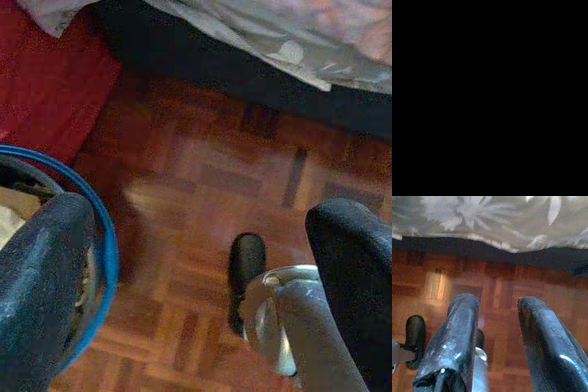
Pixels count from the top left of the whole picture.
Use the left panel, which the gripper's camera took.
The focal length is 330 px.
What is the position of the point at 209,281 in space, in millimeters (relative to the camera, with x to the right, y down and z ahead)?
(25, 172, 661)

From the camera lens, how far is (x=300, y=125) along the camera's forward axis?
2.285 ft

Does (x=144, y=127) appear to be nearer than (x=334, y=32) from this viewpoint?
No

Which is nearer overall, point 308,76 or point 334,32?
point 334,32

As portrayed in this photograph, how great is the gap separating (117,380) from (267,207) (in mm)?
456

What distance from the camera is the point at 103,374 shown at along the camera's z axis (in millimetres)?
645

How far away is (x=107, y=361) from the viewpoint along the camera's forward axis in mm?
646

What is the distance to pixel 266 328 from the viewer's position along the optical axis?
35.2cm

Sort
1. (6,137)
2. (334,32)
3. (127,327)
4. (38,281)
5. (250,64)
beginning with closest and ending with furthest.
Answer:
(38,281)
(334,32)
(6,137)
(250,64)
(127,327)

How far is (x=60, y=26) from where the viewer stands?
0.44 meters

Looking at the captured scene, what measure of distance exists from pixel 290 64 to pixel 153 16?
19.8 centimetres

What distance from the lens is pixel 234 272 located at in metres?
0.65

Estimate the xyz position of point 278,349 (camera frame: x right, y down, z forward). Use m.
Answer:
(0.082, 0.153, 0.334)

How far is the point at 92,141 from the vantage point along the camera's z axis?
674mm

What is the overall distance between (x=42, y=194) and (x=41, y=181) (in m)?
0.05

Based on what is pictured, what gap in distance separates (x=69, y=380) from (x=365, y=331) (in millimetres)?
725

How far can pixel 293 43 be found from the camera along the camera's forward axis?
0.40 meters
